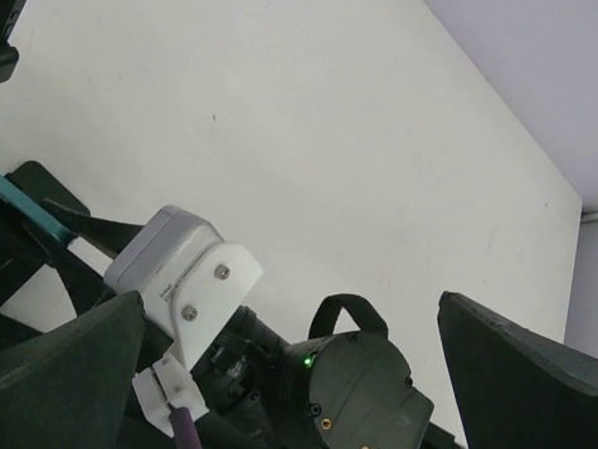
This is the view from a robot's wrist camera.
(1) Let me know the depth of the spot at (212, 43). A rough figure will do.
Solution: About 0.55 metres.
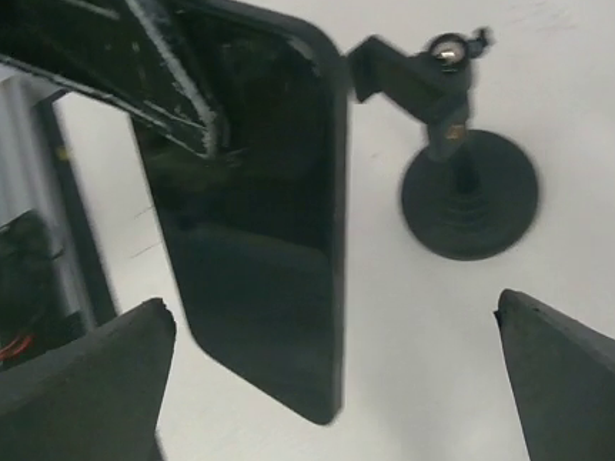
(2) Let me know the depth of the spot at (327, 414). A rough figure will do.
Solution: About 0.19 metres.
